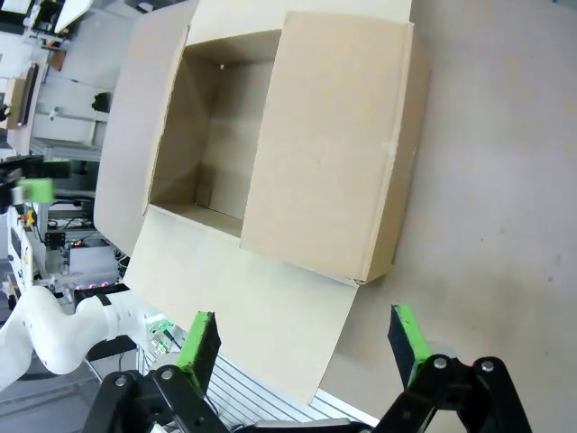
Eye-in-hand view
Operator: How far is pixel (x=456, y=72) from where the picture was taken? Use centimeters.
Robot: 30.9 cm
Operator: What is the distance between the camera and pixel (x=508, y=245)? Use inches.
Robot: 11.3 in
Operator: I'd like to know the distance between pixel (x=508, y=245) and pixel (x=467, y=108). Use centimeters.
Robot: 15.4 cm
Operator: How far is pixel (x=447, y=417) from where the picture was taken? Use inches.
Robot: 12.4 in
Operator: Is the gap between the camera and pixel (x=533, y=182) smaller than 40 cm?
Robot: Yes
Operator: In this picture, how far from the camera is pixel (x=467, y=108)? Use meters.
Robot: 0.307 m
